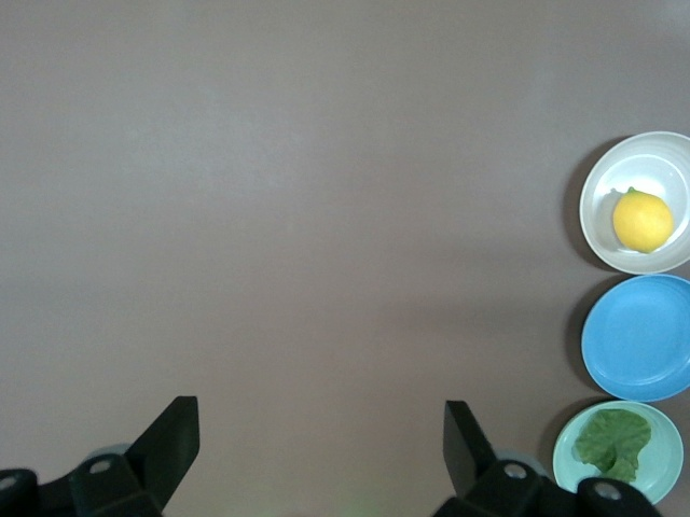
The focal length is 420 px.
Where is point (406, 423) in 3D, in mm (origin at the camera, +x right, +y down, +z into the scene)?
(94, 258, 669)

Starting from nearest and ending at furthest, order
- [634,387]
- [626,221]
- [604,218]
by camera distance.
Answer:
[626,221] < [604,218] < [634,387]

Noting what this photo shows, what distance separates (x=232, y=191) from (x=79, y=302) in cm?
30.1

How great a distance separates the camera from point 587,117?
588 millimetres

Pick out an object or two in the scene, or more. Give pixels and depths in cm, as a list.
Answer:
- blue plate (638, 337): 63.1 cm

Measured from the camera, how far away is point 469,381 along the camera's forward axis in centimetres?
65.6

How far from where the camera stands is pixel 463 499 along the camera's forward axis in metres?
0.09

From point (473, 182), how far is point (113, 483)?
0.58 meters

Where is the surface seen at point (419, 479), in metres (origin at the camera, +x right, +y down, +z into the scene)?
(0.118, 0.357, 0.684)

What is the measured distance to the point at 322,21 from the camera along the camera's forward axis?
57.3cm

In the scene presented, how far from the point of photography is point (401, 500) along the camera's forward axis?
2.265 feet

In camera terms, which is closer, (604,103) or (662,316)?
(604,103)

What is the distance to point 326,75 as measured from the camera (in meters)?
0.58

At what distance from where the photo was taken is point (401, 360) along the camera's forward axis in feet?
2.14

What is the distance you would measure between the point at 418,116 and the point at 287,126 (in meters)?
0.19

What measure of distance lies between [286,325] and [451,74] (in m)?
0.44

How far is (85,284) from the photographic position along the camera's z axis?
641 millimetres

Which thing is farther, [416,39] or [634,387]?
[634,387]
